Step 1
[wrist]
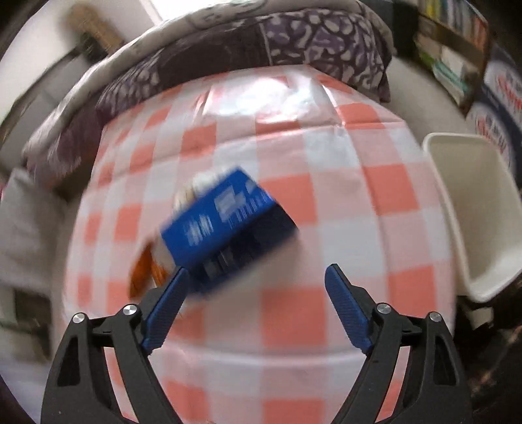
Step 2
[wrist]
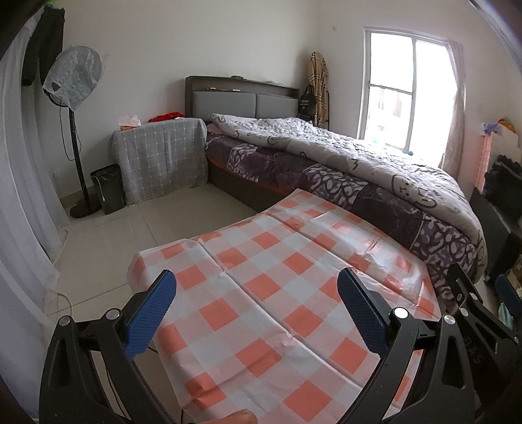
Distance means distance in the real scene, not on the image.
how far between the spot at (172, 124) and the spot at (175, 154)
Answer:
21 cm
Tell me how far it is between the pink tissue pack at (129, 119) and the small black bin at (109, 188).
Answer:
46 cm
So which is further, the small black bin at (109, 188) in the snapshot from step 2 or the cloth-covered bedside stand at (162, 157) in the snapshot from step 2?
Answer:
the cloth-covered bedside stand
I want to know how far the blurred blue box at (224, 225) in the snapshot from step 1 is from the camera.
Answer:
17 cm
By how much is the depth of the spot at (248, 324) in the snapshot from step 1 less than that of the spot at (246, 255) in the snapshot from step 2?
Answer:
33 cm
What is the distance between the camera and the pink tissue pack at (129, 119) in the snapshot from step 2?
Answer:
101 cm
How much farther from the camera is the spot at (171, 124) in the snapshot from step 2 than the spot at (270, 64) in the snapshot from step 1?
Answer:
84 cm
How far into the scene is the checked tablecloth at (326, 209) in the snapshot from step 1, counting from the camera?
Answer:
18 cm
